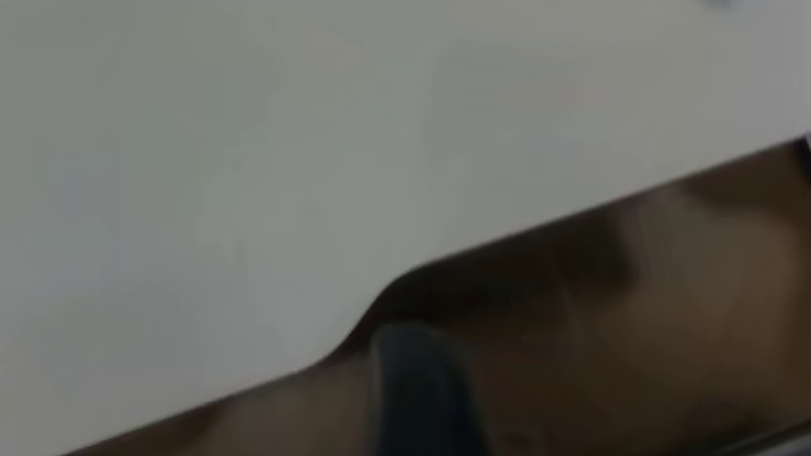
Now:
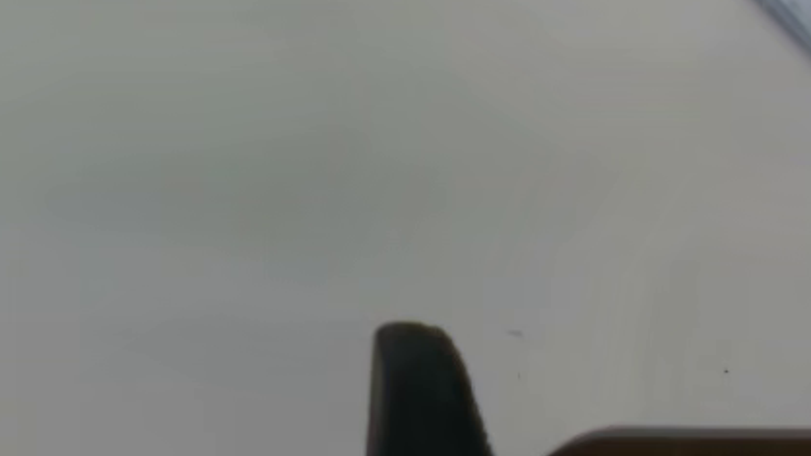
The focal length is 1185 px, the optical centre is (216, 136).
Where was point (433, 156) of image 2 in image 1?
[190, 67]
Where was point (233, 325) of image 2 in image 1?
[56, 291]
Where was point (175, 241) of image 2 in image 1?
out of view
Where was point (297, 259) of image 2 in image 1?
[95, 209]
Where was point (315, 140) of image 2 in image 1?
[76, 87]
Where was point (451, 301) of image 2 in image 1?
[244, 201]
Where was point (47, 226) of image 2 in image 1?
out of view
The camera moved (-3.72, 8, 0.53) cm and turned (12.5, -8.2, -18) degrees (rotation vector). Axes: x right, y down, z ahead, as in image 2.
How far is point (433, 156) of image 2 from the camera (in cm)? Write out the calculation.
Same point in image 1: (190, 67)
Lens distortion: small
Without the rotation = (190, 67) rotated by (-12.5, 8.2, 18) degrees = (341, 346)
Shift in y = 346 - 156 = 190 px
Pixels from centre = 346 - 136 = 210 px
Depth = (focal length * move down - pixels from centre * move ahead) / shift = (1185 * 8 - 210 * 0.53) / 190 = (9480 - 111.3) / 190 = 9368.7 / 190 = 49.3 cm
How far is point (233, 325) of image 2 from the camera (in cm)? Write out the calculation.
Same point in image 1: (56, 291)
Lens distortion: small
Without the rotation = (56, 291) rotated by (-12.5, 8.2, 18) degrees = (138, 525)
Shift in y = 525 - 325 = 200 px
Pixels from centre = 525 - 136 = 389 px
Depth = (focal length * move down - pixels from centre * move ahead) / shift = (1185 * 8 - 389 * 0.53) / 200 = (9480 - 206.17) / 200 = 9273.83 / 200 = 46.4 cm
